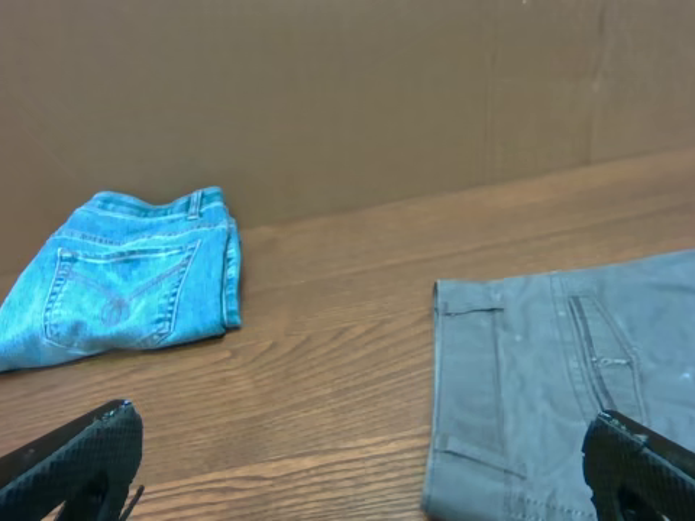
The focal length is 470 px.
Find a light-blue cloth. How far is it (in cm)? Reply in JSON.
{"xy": [128, 282], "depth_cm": 45.2}
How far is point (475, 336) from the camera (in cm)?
37.1
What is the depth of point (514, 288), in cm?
41.8
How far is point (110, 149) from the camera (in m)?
0.54
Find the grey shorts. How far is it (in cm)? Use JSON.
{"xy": [675, 339], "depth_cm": 33.7}
